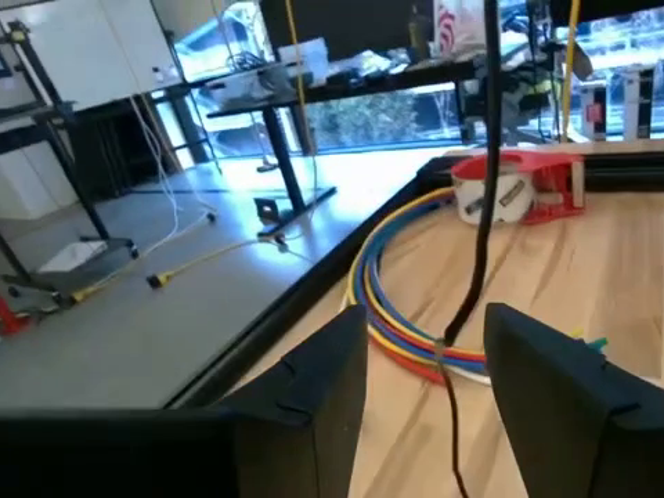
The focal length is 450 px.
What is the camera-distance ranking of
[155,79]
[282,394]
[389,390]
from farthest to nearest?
[155,79]
[389,390]
[282,394]

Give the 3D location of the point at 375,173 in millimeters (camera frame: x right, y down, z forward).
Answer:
(352, -596, 3535)

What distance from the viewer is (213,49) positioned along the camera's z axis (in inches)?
151.47

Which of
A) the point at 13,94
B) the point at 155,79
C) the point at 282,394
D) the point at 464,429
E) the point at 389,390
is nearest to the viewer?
the point at 282,394

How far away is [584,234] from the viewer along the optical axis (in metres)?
0.398

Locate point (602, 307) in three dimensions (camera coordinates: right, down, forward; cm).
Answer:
(19.7, 4.3, 30.6)

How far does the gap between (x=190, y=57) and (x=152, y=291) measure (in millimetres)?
2362

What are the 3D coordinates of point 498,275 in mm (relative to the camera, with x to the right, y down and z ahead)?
(146, 24, 377)

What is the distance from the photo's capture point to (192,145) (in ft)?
14.915

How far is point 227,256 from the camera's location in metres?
2.784

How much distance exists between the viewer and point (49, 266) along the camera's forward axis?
2.939 meters

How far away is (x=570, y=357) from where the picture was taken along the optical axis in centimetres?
7.0

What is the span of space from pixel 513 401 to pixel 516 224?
40.3 centimetres

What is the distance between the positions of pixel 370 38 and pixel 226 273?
189.6 centimetres

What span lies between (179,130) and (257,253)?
238.0 centimetres

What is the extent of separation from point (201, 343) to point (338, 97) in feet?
4.118

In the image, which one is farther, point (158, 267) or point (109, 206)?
point (109, 206)

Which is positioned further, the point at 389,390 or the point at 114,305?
the point at 114,305

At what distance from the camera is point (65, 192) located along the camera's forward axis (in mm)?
3972

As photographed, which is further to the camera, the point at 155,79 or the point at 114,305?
the point at 155,79

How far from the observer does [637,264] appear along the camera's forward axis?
338 millimetres

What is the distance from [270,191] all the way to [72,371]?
6.398 feet

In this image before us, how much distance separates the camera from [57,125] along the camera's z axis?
2.925m
